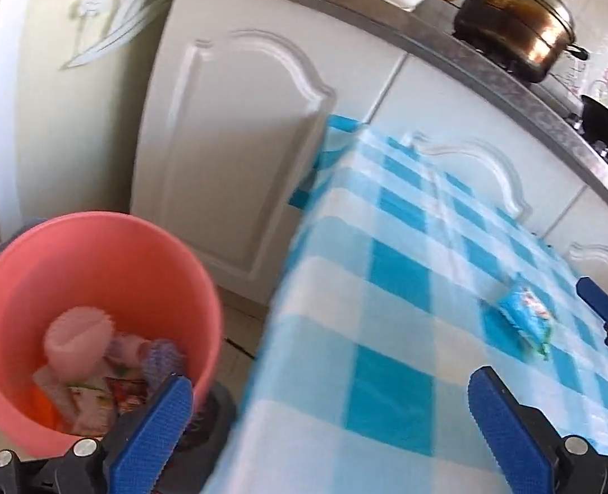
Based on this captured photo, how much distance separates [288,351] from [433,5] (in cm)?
105.1

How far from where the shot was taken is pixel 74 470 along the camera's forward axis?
0.052 m

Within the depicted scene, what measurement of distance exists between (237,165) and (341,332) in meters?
0.501

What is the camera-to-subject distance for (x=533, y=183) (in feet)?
1.696

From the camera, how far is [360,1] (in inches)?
16.00

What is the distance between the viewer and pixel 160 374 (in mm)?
323

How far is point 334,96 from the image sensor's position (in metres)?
0.521

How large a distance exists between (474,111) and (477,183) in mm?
133

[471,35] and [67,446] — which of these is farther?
[471,35]

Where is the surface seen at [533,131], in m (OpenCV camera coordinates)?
(0.381, -0.207, 0.465)

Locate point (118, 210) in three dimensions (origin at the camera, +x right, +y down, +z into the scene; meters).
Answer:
(-0.494, -0.105, 0.819)

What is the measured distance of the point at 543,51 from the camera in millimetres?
500

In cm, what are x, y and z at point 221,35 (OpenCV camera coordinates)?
(-14.4, -35.8, 48.8)

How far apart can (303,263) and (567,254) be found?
64.9cm

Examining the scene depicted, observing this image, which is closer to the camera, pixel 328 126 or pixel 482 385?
pixel 482 385

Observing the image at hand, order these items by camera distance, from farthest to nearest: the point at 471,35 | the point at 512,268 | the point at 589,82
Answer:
the point at 589,82 > the point at 471,35 > the point at 512,268

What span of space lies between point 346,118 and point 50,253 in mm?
459

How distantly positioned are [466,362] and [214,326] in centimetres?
19.2

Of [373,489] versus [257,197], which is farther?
[257,197]

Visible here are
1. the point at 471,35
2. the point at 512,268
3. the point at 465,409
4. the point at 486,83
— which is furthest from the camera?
the point at 471,35

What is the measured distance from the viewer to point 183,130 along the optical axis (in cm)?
60.3

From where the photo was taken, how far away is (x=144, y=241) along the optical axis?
0.307 metres

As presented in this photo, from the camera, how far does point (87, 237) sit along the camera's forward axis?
28.8 centimetres
